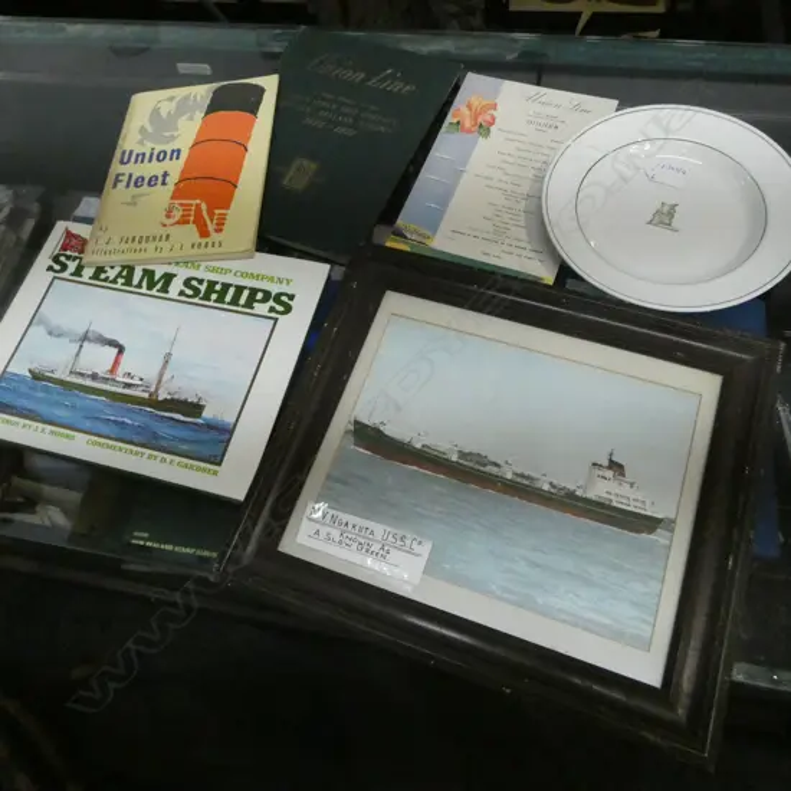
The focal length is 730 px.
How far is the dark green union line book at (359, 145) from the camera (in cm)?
78.8
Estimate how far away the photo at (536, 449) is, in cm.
60.3
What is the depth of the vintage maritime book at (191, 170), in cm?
70.3
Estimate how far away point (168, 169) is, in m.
0.698
